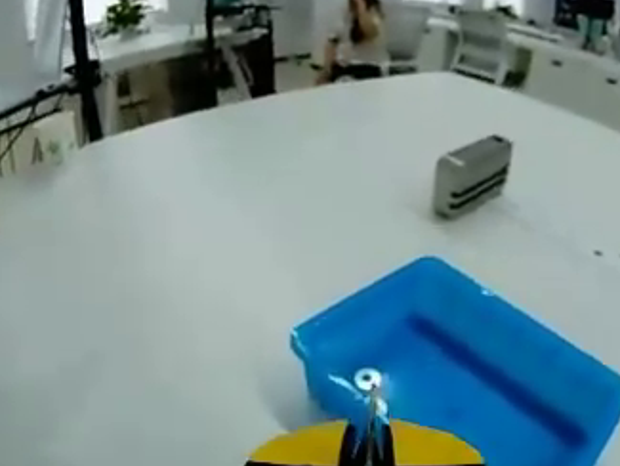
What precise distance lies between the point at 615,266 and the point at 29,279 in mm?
594

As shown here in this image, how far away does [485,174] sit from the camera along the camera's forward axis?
399mm

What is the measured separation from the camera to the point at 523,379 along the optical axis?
223mm

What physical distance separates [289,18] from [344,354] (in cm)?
514.9

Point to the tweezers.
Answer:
(374,424)

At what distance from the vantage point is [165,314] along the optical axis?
30.3 cm

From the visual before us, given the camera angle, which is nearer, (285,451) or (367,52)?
(285,451)

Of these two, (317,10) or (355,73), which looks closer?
(355,73)

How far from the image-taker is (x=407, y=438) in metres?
0.10

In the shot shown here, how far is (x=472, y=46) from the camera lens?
8.567 ft

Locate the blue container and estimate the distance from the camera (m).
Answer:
(514, 449), 0.193 m

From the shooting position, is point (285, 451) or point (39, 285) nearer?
point (285, 451)

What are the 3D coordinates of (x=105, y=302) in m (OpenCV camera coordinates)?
(-0.176, 0.059, 0.312)

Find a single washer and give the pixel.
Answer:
(363, 382)

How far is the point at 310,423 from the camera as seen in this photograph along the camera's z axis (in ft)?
0.74

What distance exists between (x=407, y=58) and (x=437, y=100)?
1655 mm

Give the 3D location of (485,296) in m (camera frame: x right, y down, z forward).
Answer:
(0.110, 0.041, 0.237)

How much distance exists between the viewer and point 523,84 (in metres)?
2.46

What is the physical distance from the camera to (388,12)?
209.7 cm

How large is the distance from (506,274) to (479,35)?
112.19 inches
